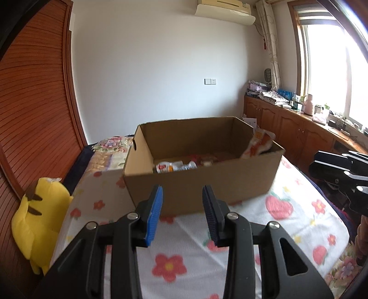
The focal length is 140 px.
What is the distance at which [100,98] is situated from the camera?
161.2 centimetres

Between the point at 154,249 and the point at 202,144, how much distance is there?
1.089ft

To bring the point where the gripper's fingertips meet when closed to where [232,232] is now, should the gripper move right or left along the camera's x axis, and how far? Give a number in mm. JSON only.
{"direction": "right", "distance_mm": 27}

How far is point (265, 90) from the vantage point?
160.9 cm

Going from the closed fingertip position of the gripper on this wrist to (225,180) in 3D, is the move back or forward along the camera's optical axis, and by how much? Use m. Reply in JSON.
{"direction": "forward", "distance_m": 0.099}

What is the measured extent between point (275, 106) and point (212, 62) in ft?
3.354

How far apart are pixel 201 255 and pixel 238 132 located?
34.7 centimetres

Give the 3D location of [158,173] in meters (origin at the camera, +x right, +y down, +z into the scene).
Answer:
(-0.035, 0.028, 0.195)

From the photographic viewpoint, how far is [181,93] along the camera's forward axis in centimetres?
180.8

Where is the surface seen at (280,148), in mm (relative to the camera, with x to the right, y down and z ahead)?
(200, -8, 243)

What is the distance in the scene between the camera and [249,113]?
1.908 metres

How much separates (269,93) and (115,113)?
6.891 ft

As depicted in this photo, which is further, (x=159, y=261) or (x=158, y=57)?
(x=158, y=57)

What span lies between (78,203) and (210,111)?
1.999m

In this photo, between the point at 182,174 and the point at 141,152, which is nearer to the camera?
the point at 182,174

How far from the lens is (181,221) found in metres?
0.251

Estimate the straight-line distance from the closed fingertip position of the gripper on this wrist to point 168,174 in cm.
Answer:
7.2

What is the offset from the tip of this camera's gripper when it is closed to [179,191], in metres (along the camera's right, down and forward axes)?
(-0.006, 0.029, 0.092)

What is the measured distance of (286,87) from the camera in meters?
1.410

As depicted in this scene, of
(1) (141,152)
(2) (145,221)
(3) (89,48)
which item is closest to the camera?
(2) (145,221)

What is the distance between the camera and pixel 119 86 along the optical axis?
1588 millimetres

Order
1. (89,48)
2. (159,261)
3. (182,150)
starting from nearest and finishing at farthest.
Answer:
(159,261)
(182,150)
(89,48)

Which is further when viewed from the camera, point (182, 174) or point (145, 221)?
point (182, 174)

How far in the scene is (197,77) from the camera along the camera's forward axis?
1.716 metres

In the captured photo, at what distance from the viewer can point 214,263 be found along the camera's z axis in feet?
0.559

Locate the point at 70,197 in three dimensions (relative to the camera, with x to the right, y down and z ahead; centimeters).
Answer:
(-44.9, 18.1, 41.0)

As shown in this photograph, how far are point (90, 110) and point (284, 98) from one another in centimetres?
267.4
